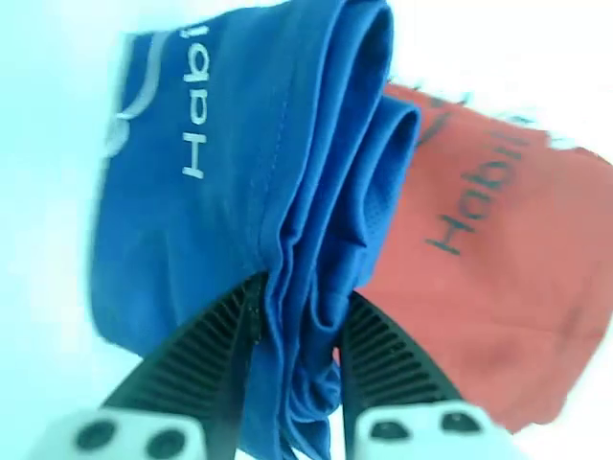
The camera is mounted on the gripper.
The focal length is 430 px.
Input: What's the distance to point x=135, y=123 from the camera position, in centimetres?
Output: The depth is 20.4 cm.
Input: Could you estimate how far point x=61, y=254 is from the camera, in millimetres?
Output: I'd estimate 230 mm.
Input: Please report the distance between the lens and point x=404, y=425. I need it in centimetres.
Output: Depth: 7.5 cm.
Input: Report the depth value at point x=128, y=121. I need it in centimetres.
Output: 20.9 cm or so.
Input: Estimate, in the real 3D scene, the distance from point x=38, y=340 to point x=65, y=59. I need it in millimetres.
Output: About 149 mm apart.
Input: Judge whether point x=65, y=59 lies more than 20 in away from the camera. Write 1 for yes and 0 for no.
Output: 0
